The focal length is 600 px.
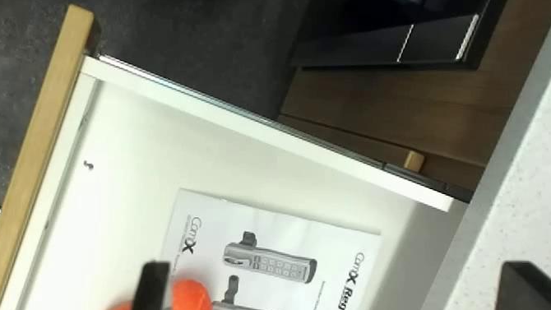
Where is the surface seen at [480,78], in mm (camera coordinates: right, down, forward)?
(188, -69, 588)

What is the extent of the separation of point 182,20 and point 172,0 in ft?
0.145

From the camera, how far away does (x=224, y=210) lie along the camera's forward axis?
0.573 m

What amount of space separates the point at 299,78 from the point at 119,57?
1.223ft

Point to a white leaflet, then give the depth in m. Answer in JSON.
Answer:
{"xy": [286, 235], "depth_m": 0.590}

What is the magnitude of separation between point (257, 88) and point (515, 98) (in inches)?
32.75

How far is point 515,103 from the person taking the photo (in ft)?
1.727

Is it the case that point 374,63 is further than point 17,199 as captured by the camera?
Yes

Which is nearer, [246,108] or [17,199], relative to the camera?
[17,199]

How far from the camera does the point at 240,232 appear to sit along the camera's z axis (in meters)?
0.579

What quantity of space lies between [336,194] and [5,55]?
34.58 inches

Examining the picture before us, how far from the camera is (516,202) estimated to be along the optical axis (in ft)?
1.563

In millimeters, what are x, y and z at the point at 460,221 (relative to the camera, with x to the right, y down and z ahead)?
(159, 59, 539)

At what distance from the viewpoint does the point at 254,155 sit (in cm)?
57.1

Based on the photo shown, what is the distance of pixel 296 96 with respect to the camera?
120.8 cm

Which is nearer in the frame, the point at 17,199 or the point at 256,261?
the point at 17,199

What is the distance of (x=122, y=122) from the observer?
542 mm

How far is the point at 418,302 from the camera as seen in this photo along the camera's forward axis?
1.880 feet
